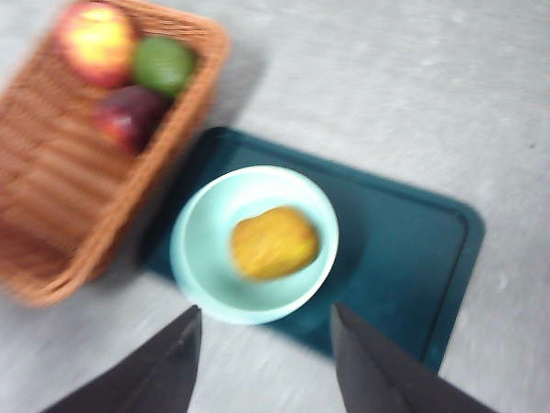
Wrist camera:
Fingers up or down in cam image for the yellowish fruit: Up.
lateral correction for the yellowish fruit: 0.090 m left.
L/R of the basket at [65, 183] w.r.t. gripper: Left.
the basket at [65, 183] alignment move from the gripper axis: 0.198 m left; 0.044 m down.
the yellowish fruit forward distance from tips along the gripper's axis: 0.291 m.
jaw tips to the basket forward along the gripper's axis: 0.293 m.
